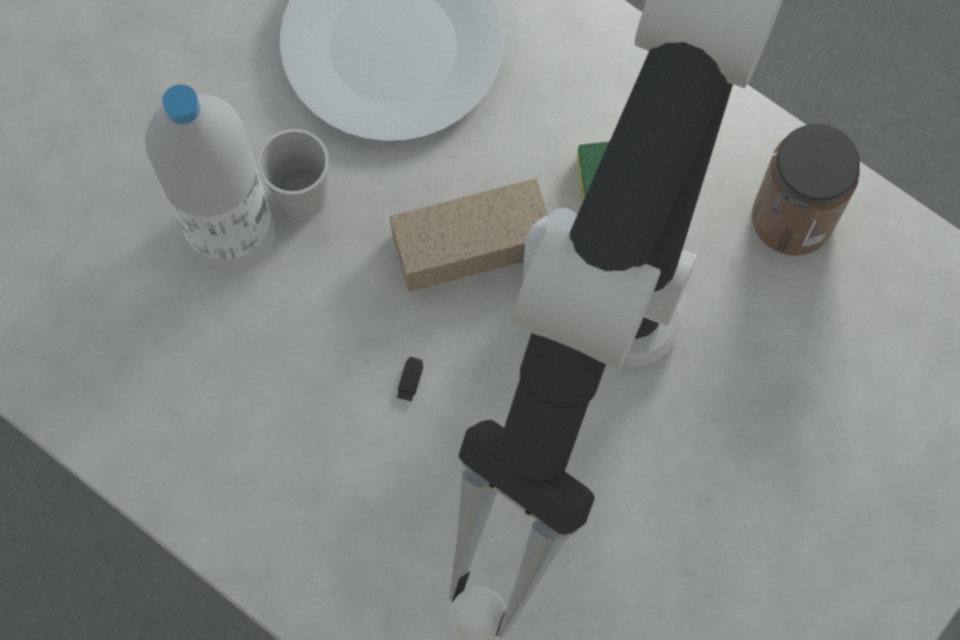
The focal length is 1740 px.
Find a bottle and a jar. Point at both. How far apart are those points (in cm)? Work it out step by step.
Bottle: pixel (210, 179), depth ≈ 152.6 cm
Jar: pixel (806, 189), depth ≈ 161.4 cm
Difference in the image plane ≈ 53.8 cm
Depth difference = 161.4 - 152.6 = 8.8 cm
Distance = √(difference in the image plane² + depth difference²) = √(53.8² + 8.8²) = 54.5 cm
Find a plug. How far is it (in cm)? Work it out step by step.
Position in the image: (410, 378)
Edge pixels: (404, 399), (416, 358)
Size in pixels = √((416 - 404)² + (399 - 358)²) = 43 px
Real size ≈ 4.2 cm
Depth = focal length · real size / size in pixels = 1740 · 4.2 / 43 = 170.0 cm
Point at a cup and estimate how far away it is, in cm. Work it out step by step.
Position in the image: (296, 171)
Edge pixels: (293, 129), (293, 217)
Size in pixels = 217 - 129 = 88 px
Real size ≈ 9.2 cm
Depth = focal length · real size / size in pixels = 1740 · 9.2 / 88 = 181.9 cm
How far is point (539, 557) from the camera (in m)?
1.223
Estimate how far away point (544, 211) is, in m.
1.711
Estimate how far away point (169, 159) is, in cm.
151.3
